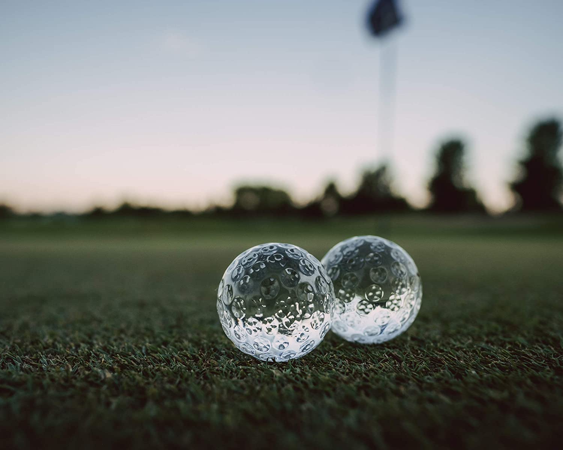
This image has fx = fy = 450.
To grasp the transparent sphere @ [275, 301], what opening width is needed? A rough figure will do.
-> 4 centimetres
